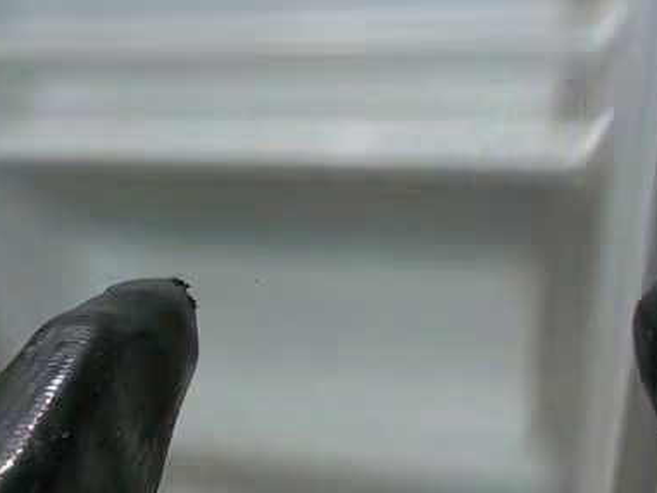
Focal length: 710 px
Which is nearest the camera out of pixel [162, 404] and pixel [73, 402]?

pixel [73, 402]

Which has the larger depth value, pixel [71, 350] or pixel [185, 361]?

pixel [185, 361]

How far from the camera would you say pixel [147, 371] is?

8.3 centimetres

At what distance from the camera does pixel [650, 295] appear?

9.8 centimetres

Please determine how far apart pixel [61, 459] and pixel [162, 404] are.

2.4 centimetres

